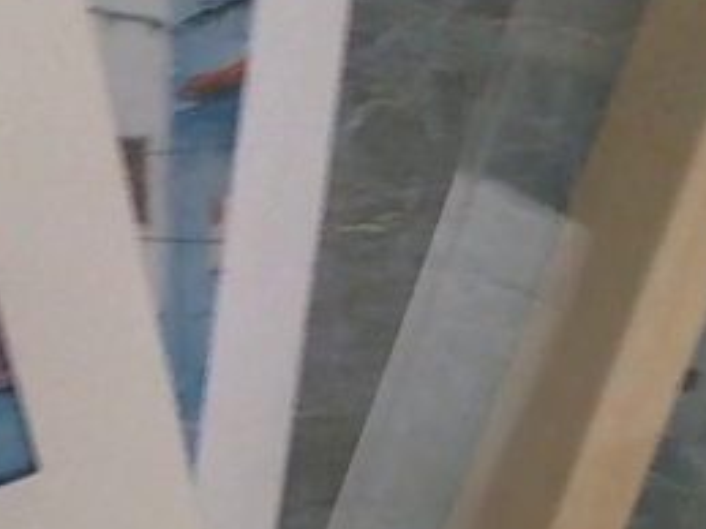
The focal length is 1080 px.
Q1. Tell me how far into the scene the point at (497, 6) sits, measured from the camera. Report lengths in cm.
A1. Roughly 20.9 centimeters from the viewpoint.

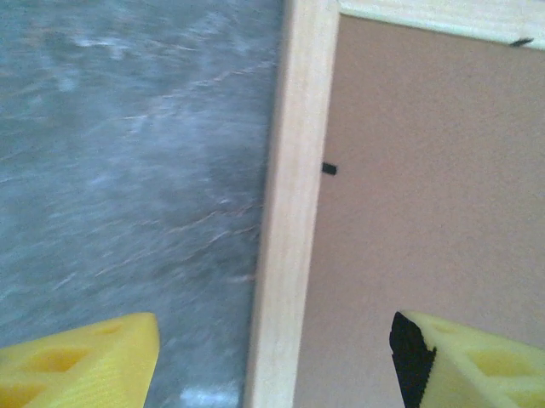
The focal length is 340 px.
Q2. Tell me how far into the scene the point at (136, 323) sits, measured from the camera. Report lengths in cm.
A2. Roughly 8.3 centimeters from the viewpoint.

